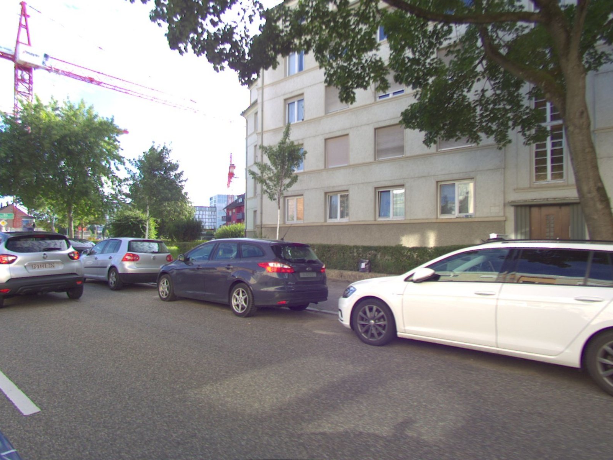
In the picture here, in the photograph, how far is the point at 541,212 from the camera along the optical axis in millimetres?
16025

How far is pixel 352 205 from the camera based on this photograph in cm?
2075

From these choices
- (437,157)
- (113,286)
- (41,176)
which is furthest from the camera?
(41,176)

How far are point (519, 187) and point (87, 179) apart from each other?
24.0 m

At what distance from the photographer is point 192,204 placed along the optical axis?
45465 mm

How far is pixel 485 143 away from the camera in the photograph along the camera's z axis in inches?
658

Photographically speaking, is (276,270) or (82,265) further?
(82,265)

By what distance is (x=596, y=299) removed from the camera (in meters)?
3.81

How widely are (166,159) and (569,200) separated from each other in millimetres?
17497

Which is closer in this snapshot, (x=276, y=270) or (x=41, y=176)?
(x=276, y=270)

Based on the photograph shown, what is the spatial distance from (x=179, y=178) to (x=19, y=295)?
13.6 m

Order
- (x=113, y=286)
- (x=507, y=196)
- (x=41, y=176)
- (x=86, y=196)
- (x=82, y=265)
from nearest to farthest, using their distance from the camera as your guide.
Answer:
(x=82, y=265), (x=113, y=286), (x=507, y=196), (x=41, y=176), (x=86, y=196)

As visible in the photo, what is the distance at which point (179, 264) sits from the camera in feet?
27.3

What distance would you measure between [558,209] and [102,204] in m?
26.9

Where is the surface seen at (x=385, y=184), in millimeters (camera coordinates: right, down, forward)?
(3983, -2261, 19831)

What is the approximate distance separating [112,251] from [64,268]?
360cm

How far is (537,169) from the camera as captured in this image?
631 inches

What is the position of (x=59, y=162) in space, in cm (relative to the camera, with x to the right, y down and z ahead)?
(-1670, -442, 2480)

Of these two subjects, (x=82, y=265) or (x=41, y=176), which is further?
(x=41, y=176)

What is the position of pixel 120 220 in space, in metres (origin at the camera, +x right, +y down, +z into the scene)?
(-15.35, -0.79, 30.57)

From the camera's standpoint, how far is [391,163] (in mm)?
19369

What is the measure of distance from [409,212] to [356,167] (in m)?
3.80

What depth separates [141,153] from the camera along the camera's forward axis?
771 inches
